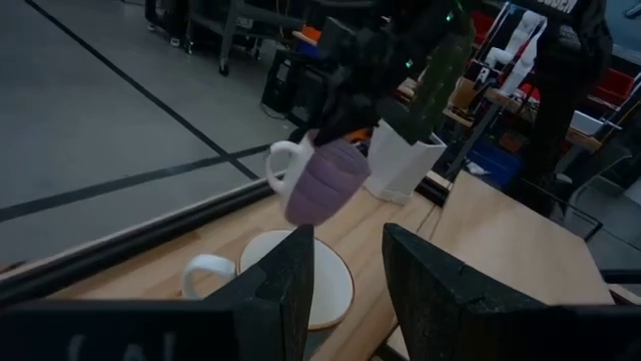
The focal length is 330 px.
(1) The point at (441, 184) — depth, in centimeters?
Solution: 79.6
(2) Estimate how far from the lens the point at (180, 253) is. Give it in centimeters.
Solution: 35.5
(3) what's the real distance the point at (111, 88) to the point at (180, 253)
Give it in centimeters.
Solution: 261.5
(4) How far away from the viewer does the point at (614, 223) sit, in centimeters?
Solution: 350.9
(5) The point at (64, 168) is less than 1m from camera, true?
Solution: Nope
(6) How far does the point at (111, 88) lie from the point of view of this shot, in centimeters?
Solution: 240.3
